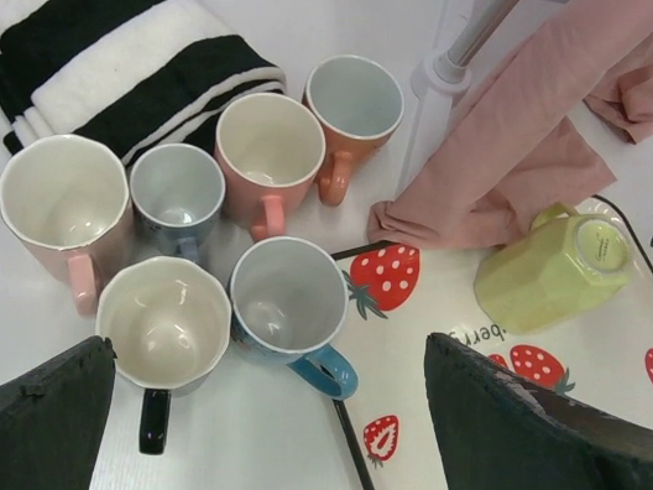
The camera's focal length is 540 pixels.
- In a mirrored copy of the camera image, which side of the handle at (x=322, y=368) would the blue mug at (x=176, y=173) appear on: right or left?
= right
- If every pixel's x is replaced by image width minus x, does the handle at (x=322, y=368) then sit to the right or left of the blue mug at (x=176, y=173)?
= left
- When a scanner sweeps this picture from top to bottom, does it reach the handle at (x=322, y=368) earlier than the blue mug at (x=176, y=173)?
= no
